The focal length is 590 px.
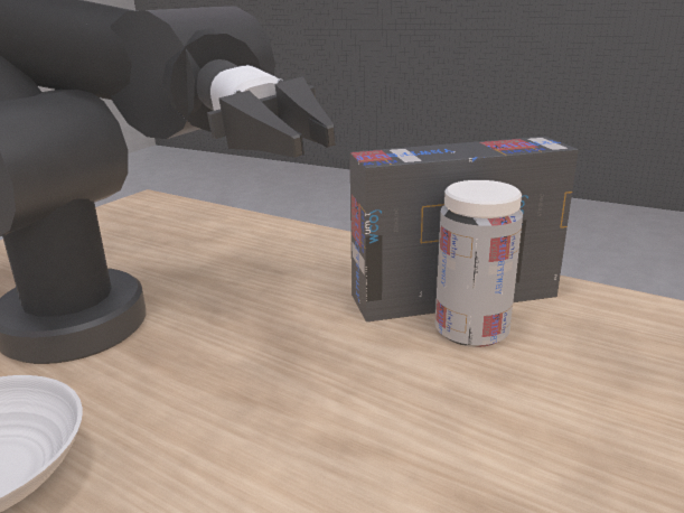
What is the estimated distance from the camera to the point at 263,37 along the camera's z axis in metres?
0.576

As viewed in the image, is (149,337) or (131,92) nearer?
(131,92)

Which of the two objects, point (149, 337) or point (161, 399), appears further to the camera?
point (149, 337)

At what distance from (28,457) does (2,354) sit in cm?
16.5

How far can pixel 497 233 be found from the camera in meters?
0.504

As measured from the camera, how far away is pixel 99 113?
537mm

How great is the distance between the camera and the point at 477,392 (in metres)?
0.493

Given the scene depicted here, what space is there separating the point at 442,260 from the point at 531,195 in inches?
4.79

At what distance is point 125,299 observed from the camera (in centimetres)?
58.1

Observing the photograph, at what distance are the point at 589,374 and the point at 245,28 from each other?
1.449 feet

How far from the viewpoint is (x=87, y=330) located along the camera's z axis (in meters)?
0.539

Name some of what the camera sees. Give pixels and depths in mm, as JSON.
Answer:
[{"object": "box", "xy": [415, 202], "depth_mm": 560}, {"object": "jar", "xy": [477, 261], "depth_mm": 515}]

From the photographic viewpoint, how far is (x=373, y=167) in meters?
0.537

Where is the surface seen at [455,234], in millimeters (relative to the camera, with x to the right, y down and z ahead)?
(98, -19, 517)

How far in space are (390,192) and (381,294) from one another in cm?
10.5

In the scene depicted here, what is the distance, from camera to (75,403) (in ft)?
1.408

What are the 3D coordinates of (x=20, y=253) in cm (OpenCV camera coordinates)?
(-28.9, -0.3, 52.7)
